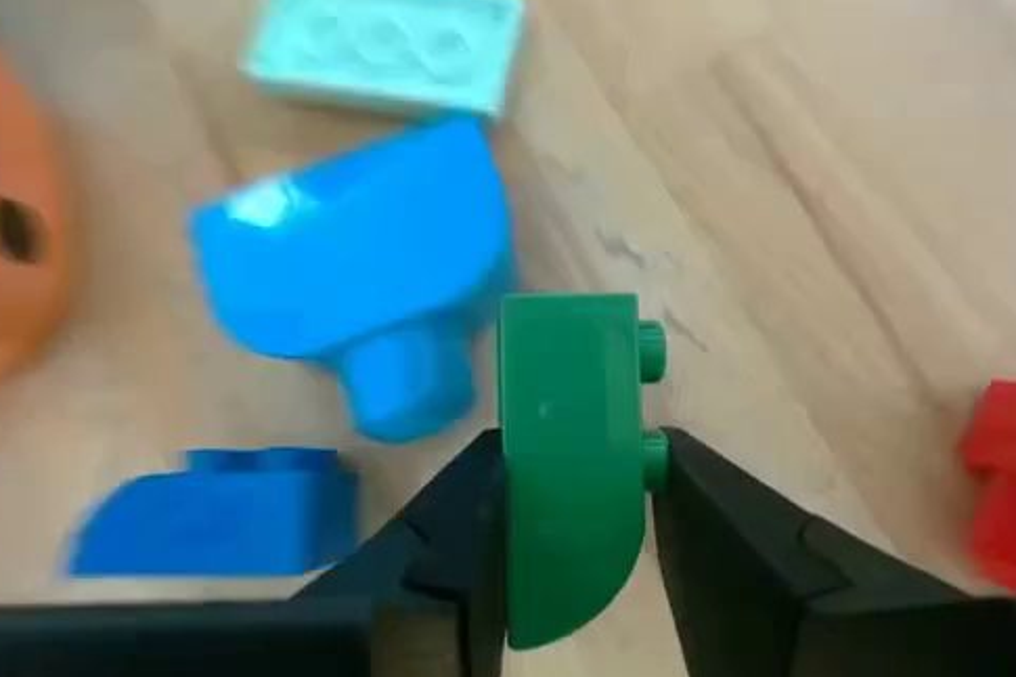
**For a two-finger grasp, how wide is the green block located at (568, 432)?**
Approximately 2.2 cm

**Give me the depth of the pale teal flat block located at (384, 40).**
Approximately 16.4 cm

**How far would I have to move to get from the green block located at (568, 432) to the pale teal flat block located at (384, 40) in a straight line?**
Approximately 11.8 cm

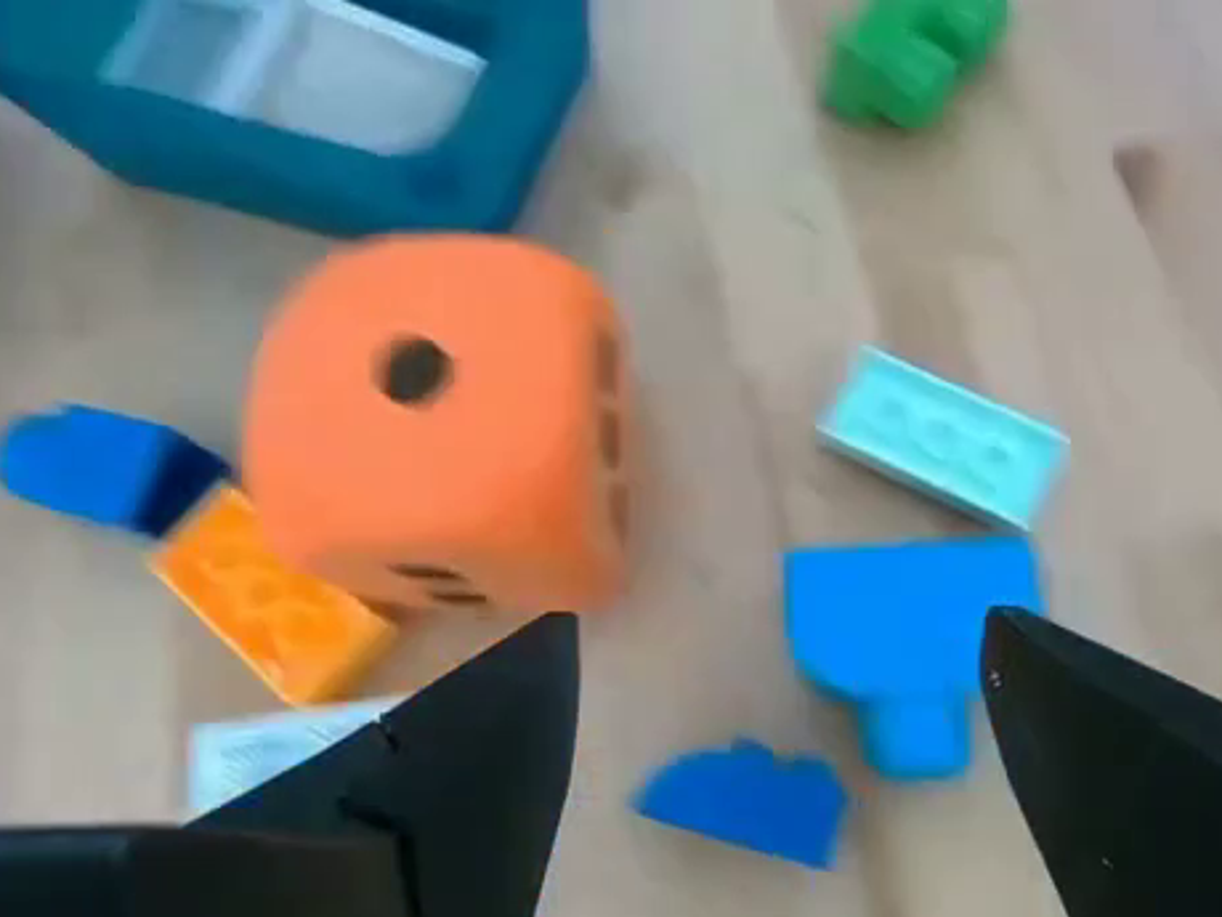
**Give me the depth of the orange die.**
Approximately 19.0 cm

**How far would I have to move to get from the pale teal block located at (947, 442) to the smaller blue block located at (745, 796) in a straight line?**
Approximately 11.5 cm

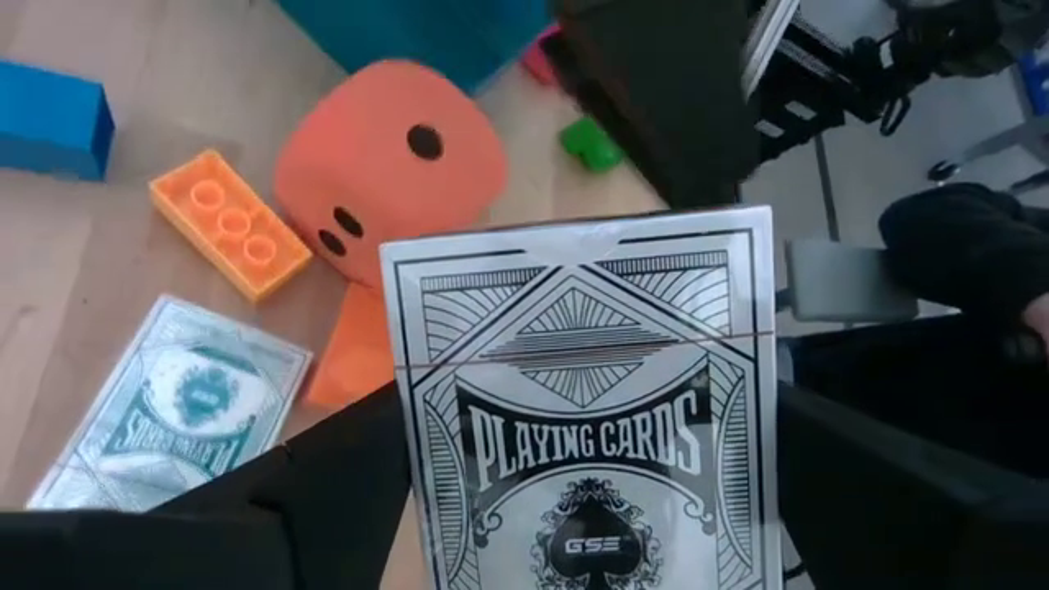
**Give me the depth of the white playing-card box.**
Approximately 8.8 cm

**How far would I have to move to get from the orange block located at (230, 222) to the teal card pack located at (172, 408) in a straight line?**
Approximately 8.3 cm

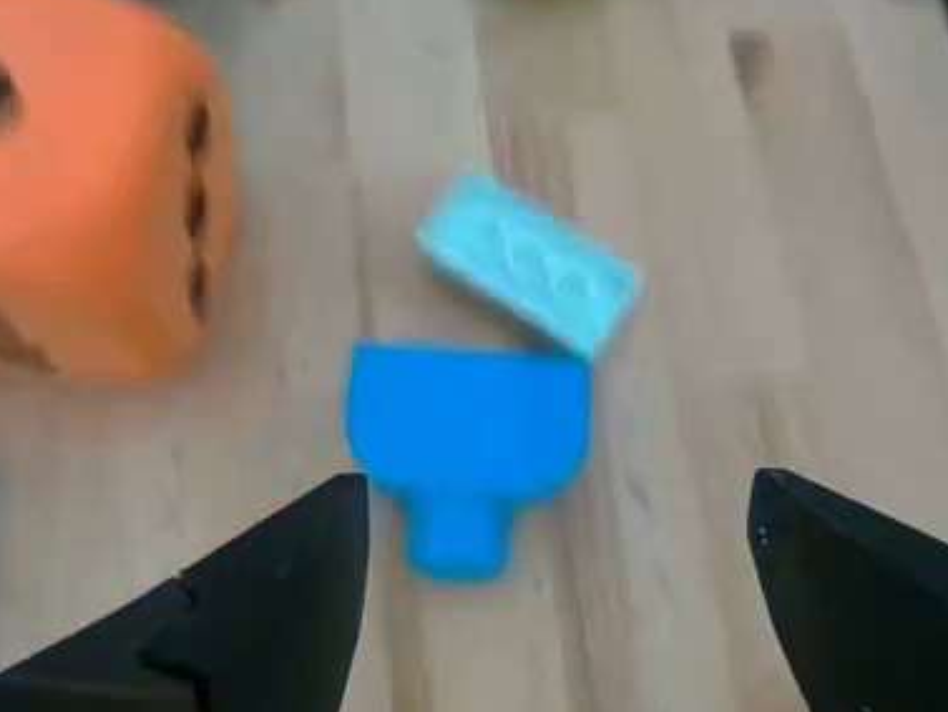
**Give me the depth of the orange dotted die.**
Approximately 17.0 cm

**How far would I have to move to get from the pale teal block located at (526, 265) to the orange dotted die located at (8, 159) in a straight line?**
Approximately 13.8 cm

